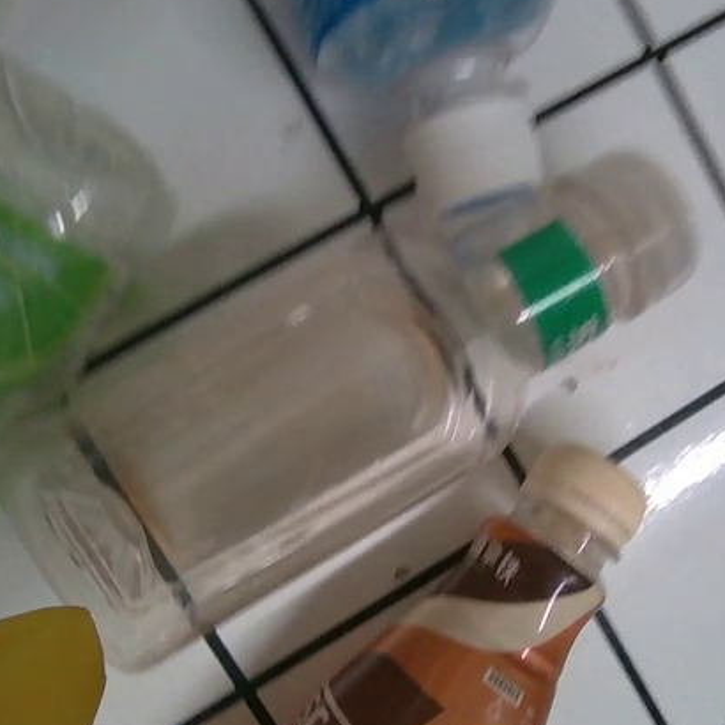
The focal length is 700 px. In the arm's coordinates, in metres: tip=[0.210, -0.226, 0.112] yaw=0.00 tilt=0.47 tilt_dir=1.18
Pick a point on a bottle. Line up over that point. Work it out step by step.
Bottle: at (432, 720)
Going straight down, the gripper lands at: (353, 500)
Error right in the image ~ 0.013 m
Error up in the image ~ -0.043 m
Image right, in the arm's axes = (cos(yaw), sin(yaw)) = (cos(0.00), sin(0.00)) = (1.000, 0.000)
Image up, in the arm's axes = (-sin(yaw), cos(yaw)) = (0.000, 1.000)
Move = error right * image right + error up * image up = 0.013 * (1.000, 0.000) + (-0.043) * (0.000, 1.000) = (0.013, -0.043) m
Target = tip + move = (0.210, -0.226) + (0.013, -0.043) = (0.223, -0.269) m
Distance to move = sqrt(0.013**2 + (-0.043)**2) = 0.045 m
Lined up before moving (within 0.02 m)? 0.045 >= 0.02, so no
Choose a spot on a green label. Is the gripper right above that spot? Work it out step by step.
Green label: at (550, 267)
Going straight down, the gripper lands at: (353, 500)
Error right in the image ~ 0.040 m
Error up in the image ~ 0.059 m
Image right, in the arm's axes = (cos(yaw), sin(yaw)) = (cos(0.00), sin(0.00)) = (1.000, 0.000)
Image up, in the arm's axes = (-sin(yaw), cos(yaw)) = (0.000, 1.000)
Move = error right * image right + error up * image up = 0.040 * (1.000, 0.000) + 0.059 * (0.000, 1.000) = (0.040, 0.059) m
Target = tip + move = (0.210, -0.226) + (0.040, 0.059) = (0.250, -0.167) m
Distance to move = sqrt(0.040**2 + 0.059**2) = 0.071 m
Lined up (within 0.02 m)? 0.071 >= 0.02, so no
